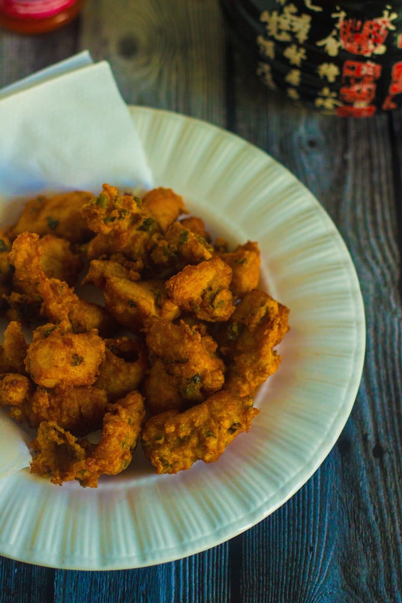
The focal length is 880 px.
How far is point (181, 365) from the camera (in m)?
0.499
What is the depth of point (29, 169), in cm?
56.6
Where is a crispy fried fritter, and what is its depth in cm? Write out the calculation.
Pixel: (196, 431)
Edge pixels: (146, 455), (252, 406)
Span in pixels = sqrt((252 - 146)^2 + (455 - 406)^2) = 117 px
Real span: about 6.5 cm
Depth = focal length * real span / span in pixels = 880 * 6.5 / 117 = 48.9 cm
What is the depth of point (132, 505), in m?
0.494
